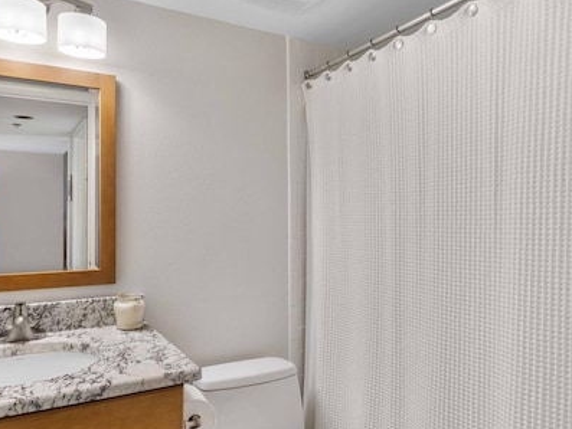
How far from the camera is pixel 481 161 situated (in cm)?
131

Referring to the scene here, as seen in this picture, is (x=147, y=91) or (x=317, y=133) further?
(x=317, y=133)

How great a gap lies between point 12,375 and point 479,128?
1.59 metres

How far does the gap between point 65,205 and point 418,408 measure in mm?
1446

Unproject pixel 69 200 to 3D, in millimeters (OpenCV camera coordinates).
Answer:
(-808, -51, 1449)

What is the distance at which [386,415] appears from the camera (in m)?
1.55

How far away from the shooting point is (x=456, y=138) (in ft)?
4.53

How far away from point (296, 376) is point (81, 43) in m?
1.52

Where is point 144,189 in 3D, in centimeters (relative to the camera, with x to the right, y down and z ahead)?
(-56, -10, 158)

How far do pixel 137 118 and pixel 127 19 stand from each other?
1.27 ft

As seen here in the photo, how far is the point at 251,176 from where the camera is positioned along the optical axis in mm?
1862

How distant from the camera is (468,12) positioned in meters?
1.33

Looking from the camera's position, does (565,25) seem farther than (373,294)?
No

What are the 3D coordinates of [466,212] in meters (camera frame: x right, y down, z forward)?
(0.55, -0.01, 1.35)

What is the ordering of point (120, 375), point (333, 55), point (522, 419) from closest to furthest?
point (120, 375) < point (522, 419) < point (333, 55)

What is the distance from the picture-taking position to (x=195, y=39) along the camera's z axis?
1712 millimetres

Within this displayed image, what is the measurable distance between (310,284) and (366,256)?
1.35ft

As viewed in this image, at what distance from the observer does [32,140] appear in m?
1.39

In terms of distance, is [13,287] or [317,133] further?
[317,133]

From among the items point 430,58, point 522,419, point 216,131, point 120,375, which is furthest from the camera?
point 216,131

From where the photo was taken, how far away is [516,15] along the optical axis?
1.23 metres

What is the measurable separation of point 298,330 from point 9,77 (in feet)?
5.23

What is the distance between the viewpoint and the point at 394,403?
153cm
